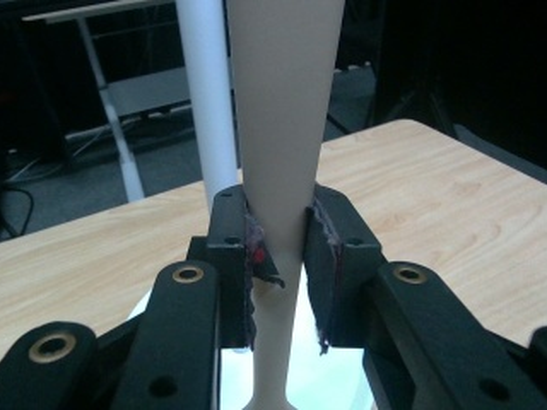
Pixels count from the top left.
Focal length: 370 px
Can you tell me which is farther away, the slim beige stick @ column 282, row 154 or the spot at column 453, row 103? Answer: The spot at column 453, row 103.
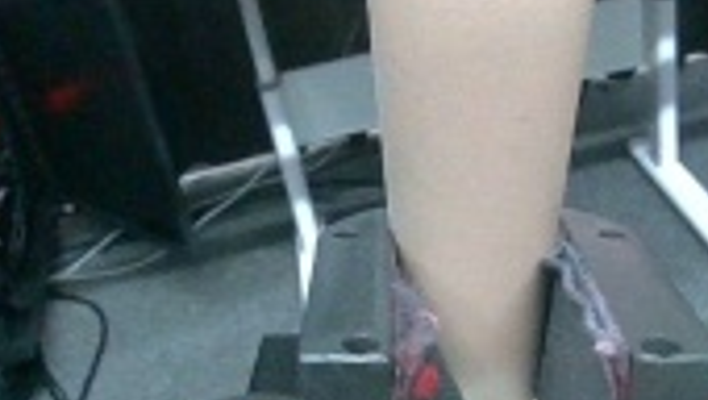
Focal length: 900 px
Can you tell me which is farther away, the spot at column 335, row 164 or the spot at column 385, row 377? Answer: The spot at column 335, row 164.
